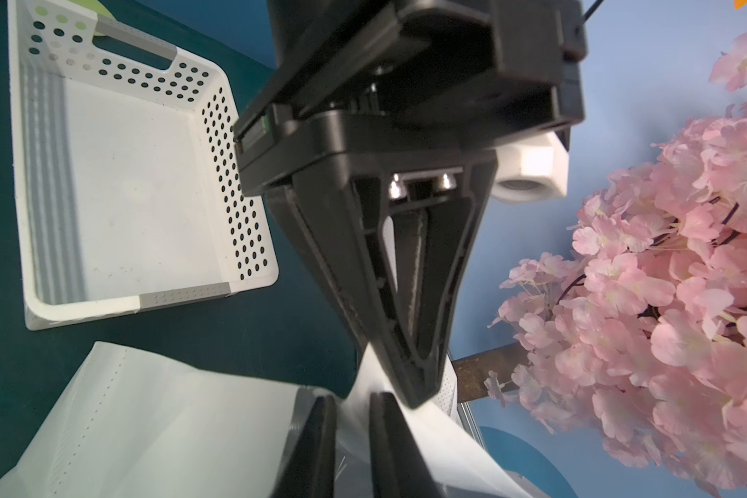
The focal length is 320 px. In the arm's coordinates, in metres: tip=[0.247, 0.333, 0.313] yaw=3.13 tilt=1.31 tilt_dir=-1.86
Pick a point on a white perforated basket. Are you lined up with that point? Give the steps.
White perforated basket: pixel (144, 232)
Where the gripper would land if lowered vertically: (82, 490)
Offset right in the image ≈ -0.047 m (measured parallel to the ground, though from here the point appears right of the landing spot)
Offset up in the image ≈ 0.218 m
Image right, in the arm's axes = (cos(yaw), sin(yaw)) = (cos(3.13), sin(3.13)) = (-1.000, 0.012)
Image up, in the arm's axes = (-sin(yaw), cos(yaw)) = (-0.012, -1.000)
Move = offset right × image right + offset up × image up = -0.047 × (-1.000, 0.012) + 0.218 × (-0.012, -1.000) = (0.044, -0.219) m
Goal = tip + move = (0.247, 0.333) + (0.044, -0.219) = (0.291, 0.114) m
Distance to move = √(0.044² + (-0.219)²) = 0.223 m
Lined up (within 0.02 m)? 0.223 ≥ 0.02, so no
